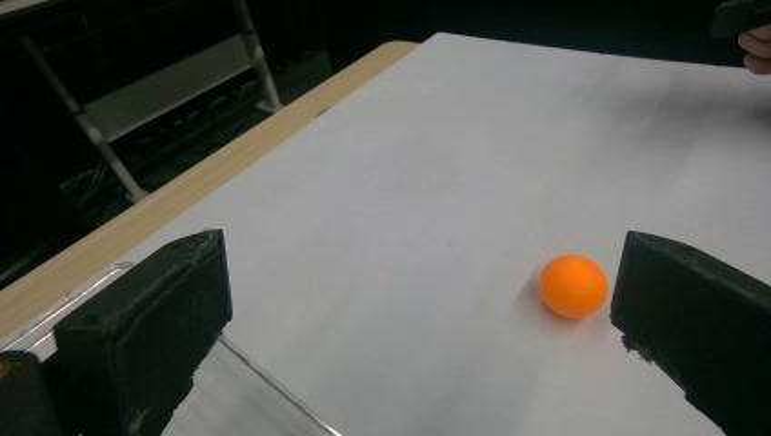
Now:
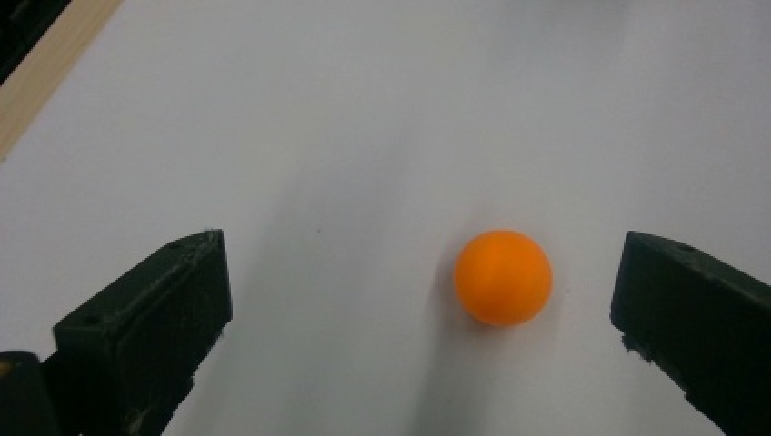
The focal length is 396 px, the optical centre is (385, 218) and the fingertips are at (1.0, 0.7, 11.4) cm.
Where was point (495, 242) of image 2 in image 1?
[567, 260]
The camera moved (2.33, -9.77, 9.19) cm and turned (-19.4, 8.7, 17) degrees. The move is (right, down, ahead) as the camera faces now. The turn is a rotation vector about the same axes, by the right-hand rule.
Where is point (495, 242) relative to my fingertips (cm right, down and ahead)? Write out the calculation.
Match in image 1: (567, 260)
Lens distortion: small
Without the rotation = (567, 260) rotated by (19.4, -8.7, -17) degrees = (489, 81)
Disparity in y = 81 - 242 = -161 px
Pixels from centre = 81 - 218 = -137 px
Depth = (focal length * move down - pixels from centre * move ahead) / disparity = (396 * (-9.77) - (-137) * 9.19) / (-161) = (-3868.92 - (-1259.03)) / (-161) = -2609.89 / (-161) = 16.2 cm
Right of the camera = (x - centre x) * depth / focal length = (495 - 385) * 16.2 / 396 = 4.5 cm
Down from the camera = (y - centre y) * depth / focal length = (242 - 218) * 16.2 / 396 = 1.0 cm
From the fingertips = (right, down, depth) - fingertips = (4.5, 1.0, 16.2) - (1.0, 0.7, 11.4) = (3.5, 0.3, 4.8) cm
Between the fingers? no
